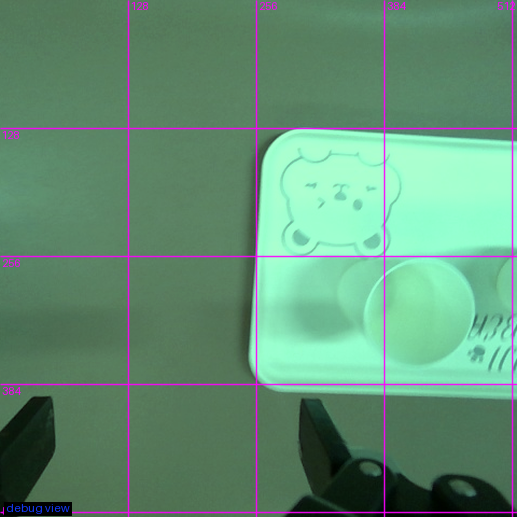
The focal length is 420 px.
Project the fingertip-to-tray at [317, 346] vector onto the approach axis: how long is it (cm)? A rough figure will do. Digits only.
20
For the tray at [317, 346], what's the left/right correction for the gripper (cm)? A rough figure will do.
right 11
